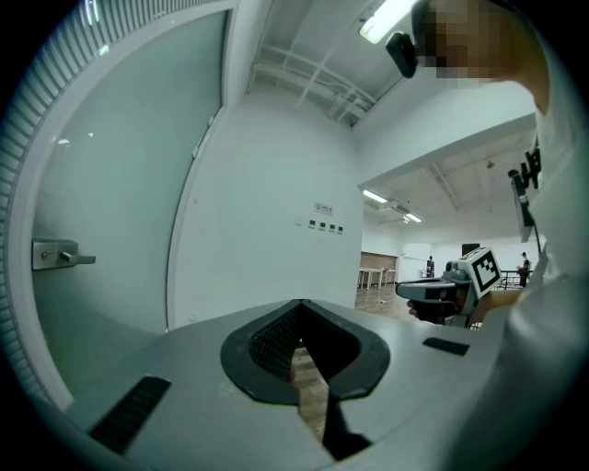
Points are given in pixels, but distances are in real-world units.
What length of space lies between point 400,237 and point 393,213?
1229 millimetres

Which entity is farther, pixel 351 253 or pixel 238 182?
pixel 351 253

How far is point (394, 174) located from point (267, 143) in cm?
155.1

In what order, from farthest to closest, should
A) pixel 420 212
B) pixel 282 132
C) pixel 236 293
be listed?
pixel 420 212 → pixel 282 132 → pixel 236 293

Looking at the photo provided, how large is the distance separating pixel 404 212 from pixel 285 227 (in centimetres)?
442.8

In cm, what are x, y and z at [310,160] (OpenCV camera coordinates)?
(17.0, -88.0, 154.7)

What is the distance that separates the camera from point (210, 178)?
111.2 centimetres

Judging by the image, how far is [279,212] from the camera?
1.358 meters

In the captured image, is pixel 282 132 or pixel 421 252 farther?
pixel 421 252

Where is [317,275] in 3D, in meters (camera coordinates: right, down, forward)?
(0.226, 0.455, 1.474)

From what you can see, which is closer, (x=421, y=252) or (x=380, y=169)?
(x=380, y=169)

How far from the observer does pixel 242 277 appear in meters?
1.186

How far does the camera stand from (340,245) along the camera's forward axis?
161.0cm

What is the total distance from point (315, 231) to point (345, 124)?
1955mm

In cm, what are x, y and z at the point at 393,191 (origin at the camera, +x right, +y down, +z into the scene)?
(304.6, -132.7, 376.2)

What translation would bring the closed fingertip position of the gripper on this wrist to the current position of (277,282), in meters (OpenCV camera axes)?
(-0.192, 0.426, 1.200)

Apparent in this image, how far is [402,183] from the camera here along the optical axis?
10.596 feet

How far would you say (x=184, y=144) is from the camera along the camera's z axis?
66.2cm

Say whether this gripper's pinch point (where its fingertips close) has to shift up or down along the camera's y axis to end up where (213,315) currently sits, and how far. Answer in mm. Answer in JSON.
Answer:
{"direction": "down", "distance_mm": 695}

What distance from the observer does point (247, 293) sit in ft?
3.910

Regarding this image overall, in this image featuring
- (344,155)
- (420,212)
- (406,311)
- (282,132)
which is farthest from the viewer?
(420,212)

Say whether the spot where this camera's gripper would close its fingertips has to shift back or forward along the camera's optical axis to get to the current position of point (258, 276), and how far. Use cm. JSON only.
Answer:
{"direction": "forward", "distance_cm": 113.2}

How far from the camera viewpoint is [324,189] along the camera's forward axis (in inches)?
62.51

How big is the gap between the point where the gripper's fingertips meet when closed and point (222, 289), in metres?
1.277

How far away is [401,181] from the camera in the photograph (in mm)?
3155

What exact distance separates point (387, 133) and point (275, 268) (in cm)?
215.4

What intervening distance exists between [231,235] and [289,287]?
750mm
